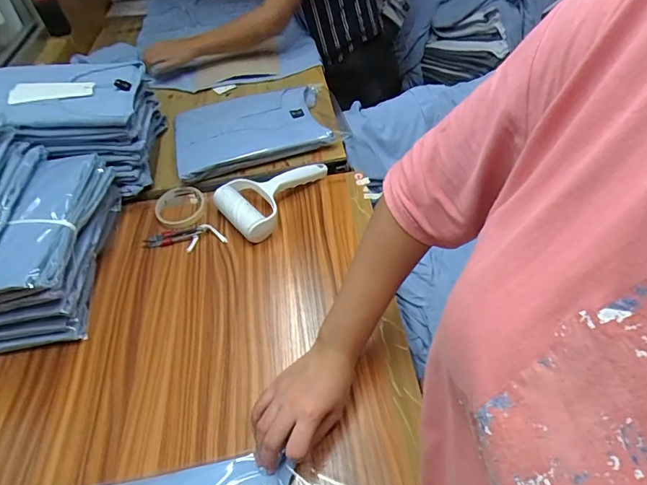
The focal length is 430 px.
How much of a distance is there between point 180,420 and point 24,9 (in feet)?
3.48

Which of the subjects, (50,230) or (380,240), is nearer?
(380,240)

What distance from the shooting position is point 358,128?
93.9 centimetres

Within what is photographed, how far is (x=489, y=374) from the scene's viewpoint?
0.734 feet

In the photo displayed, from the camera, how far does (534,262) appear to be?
0.22 meters

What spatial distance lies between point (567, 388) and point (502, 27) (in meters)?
1.54

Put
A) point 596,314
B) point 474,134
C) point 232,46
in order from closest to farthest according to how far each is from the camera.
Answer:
point 596,314, point 474,134, point 232,46

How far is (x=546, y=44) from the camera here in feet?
0.80

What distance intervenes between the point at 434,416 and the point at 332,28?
1031mm

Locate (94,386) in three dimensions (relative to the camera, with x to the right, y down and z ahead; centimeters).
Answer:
(-28.1, 17.6, 53.1)

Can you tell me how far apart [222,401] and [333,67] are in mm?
945

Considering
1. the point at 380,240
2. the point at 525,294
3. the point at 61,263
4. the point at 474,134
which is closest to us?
the point at 525,294

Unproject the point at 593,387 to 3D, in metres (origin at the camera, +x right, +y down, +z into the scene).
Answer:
(0.115, 0.062, 0.183)

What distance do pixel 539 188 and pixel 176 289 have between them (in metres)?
0.51

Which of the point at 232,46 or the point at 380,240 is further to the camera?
the point at 232,46

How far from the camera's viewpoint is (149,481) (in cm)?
44.8

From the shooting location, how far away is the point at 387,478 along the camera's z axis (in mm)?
442

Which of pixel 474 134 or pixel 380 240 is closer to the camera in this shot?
pixel 474 134

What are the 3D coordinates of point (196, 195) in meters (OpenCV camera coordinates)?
(-0.219, -0.081, 0.741)

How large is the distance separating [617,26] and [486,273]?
13.2 cm

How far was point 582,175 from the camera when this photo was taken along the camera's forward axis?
19.8 centimetres

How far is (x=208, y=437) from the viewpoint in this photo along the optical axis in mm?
481

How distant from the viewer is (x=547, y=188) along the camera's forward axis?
220mm
